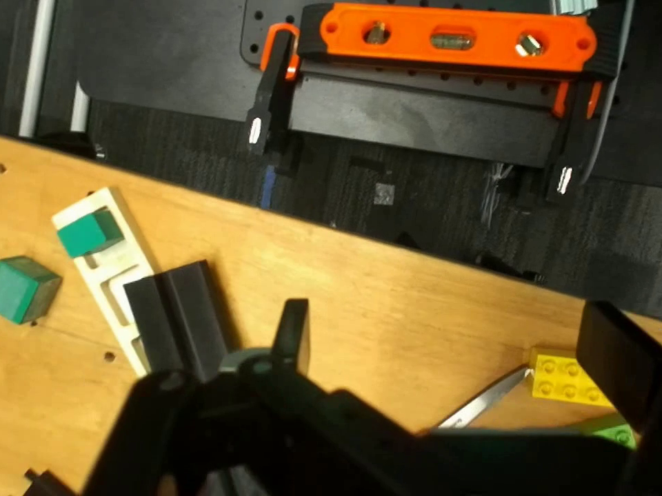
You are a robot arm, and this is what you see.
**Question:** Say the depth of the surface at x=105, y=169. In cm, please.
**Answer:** Roughly 40.5 centimeters from the viewpoint.

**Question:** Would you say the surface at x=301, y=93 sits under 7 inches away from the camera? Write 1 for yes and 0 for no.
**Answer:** 0

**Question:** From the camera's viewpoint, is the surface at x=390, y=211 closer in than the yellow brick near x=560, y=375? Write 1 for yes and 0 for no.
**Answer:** 0

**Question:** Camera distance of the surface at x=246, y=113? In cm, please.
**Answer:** Approximately 42.4 centimeters.

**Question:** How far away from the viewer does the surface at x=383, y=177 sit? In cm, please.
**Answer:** It's 131.7 centimeters away.

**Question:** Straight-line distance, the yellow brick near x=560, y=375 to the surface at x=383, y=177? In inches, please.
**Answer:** I'd say 39.6 inches.

